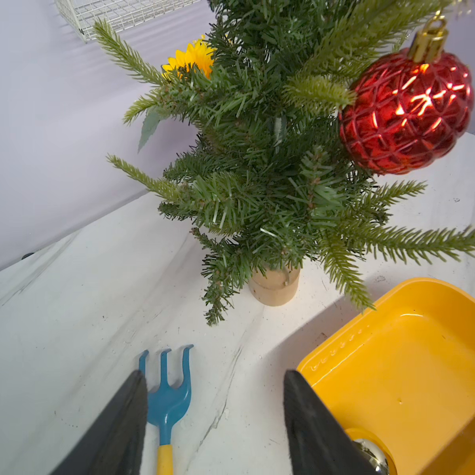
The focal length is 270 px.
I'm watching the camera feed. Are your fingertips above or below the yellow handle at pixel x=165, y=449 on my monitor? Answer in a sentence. The fingertips appear above the yellow handle at pixel x=165, y=449 in the photo.
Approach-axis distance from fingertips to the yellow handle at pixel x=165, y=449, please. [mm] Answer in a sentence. Along the tool axis, the yellow handle at pixel x=165, y=449 sits beyond the tool tip by 103 mm.
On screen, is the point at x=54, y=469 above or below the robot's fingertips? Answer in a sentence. In the camera image, the point at x=54, y=469 is below the robot's fingertips.
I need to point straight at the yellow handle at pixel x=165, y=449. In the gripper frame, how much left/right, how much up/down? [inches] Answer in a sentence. The in-plane displacement from the gripper axis to the yellow handle at pixel x=165, y=449 amounts to 2.4 in left and 9.8 in down.
